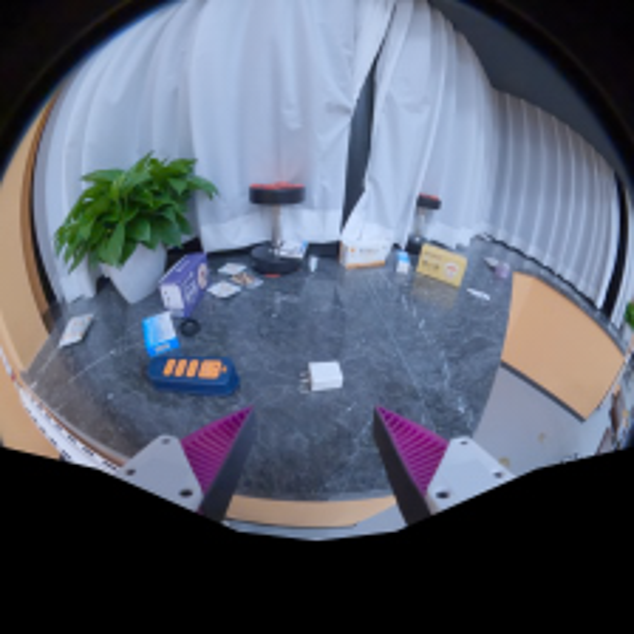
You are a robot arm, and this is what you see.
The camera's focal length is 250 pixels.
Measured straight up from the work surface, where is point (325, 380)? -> 2.1 centimetres
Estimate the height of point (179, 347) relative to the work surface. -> 0.0 centimetres
